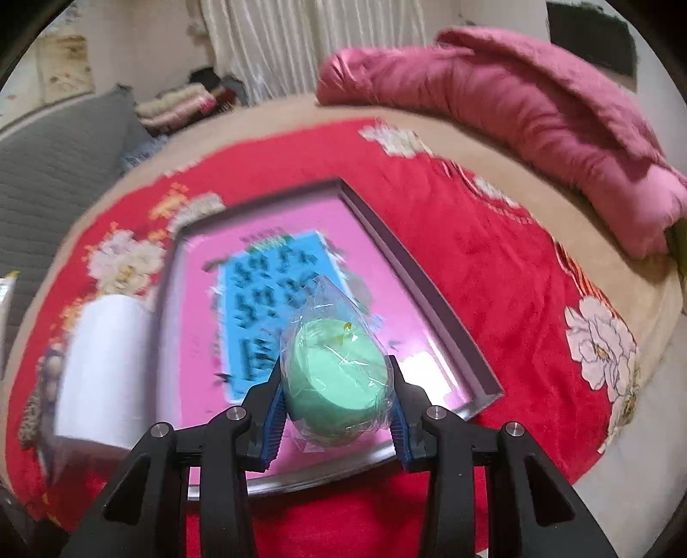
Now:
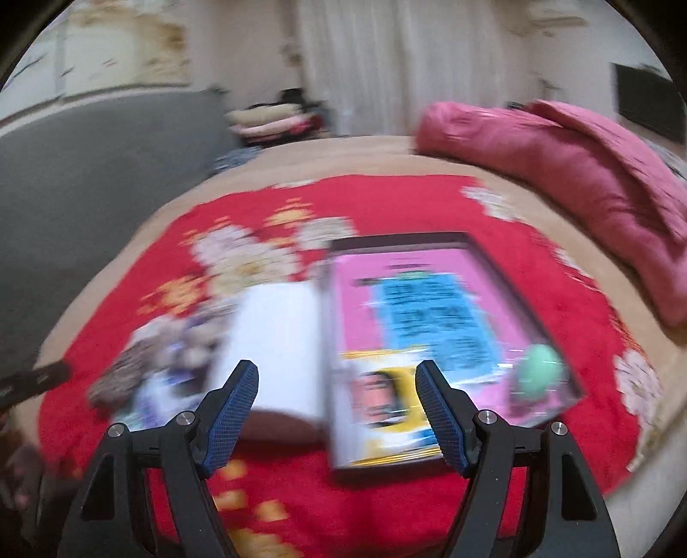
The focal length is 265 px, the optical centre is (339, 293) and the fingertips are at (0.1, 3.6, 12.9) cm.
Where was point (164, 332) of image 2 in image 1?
[43, 368]
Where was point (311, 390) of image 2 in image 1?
[113, 415]
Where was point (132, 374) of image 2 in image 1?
[37, 413]
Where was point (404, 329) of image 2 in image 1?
[243, 317]
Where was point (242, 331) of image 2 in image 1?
[71, 360]
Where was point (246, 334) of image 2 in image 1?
[72, 363]
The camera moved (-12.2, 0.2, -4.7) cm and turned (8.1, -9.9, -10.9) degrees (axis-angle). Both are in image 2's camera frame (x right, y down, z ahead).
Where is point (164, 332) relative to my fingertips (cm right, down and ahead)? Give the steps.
Match in image 1: (43, 368)
Lens distortion: too large to triangulate
Depth ≈ 22.5 cm
Right of the camera ≈ -17.8 cm
Down from the camera ≈ 4.0 cm
From the fingertips = (right, down, depth) − fingertips = (-17.8, 4.0, 22.5) − (0.1, 3.6, 12.9) = (-17.9, 0.4, 9.6) cm
Would closing now pinch that exact spot? no
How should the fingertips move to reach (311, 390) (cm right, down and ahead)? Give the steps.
Match in image 1: (113, 415)
Lens distortion: too large to triangulate
Depth ≈ 17.4 cm
Right of the camera ≈ -1.9 cm
Down from the camera ≈ 6.7 cm
From the fingertips = (right, down, depth) − fingertips = (-1.9, 6.7, 17.4) − (0.1, 3.6, 12.9) = (-2.0, 3.1, 4.5) cm
Would closing now pinch that exact spot? no
